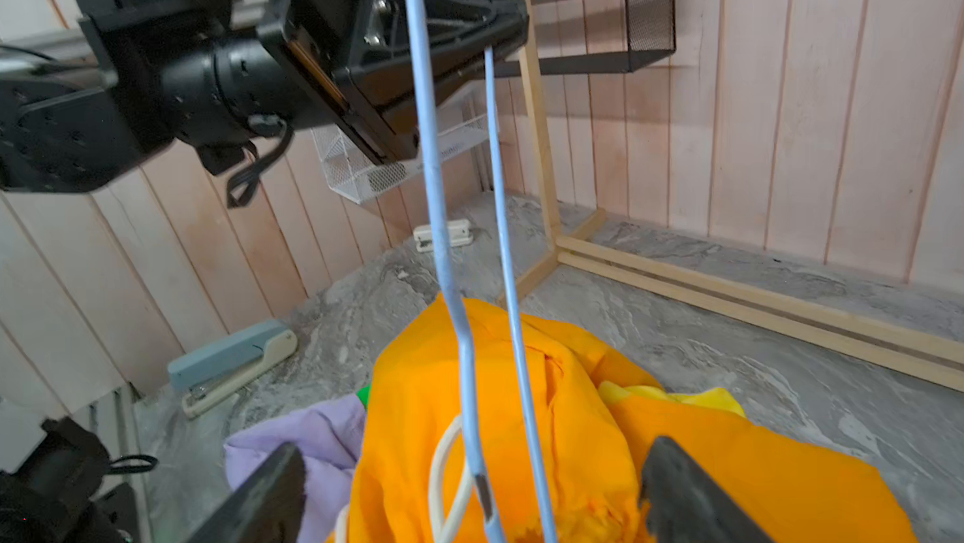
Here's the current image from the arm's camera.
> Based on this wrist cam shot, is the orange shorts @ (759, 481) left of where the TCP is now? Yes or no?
no
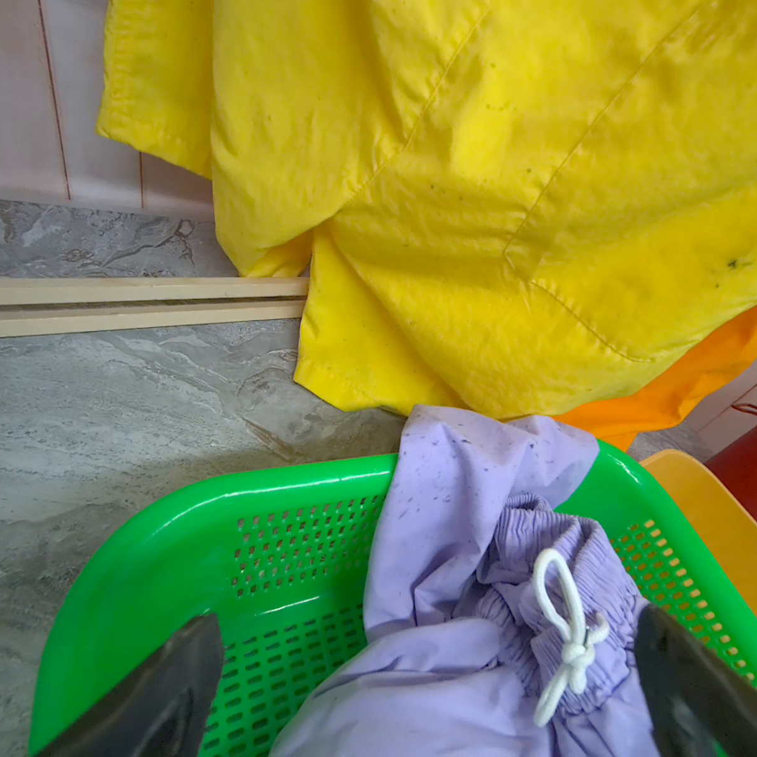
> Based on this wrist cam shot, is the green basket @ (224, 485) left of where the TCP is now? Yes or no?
yes
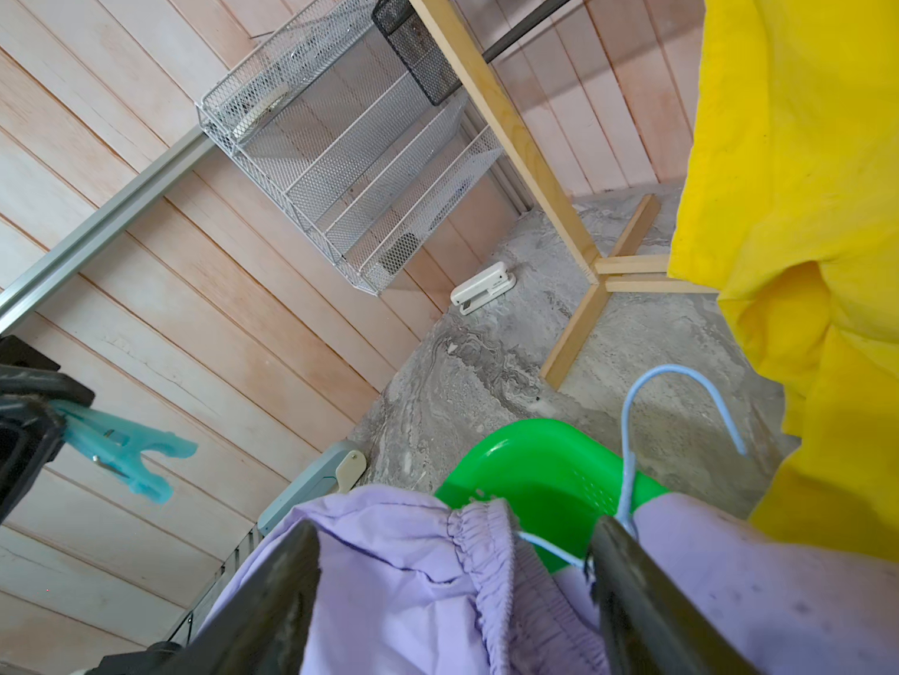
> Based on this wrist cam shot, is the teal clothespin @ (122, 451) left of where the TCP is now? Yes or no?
yes
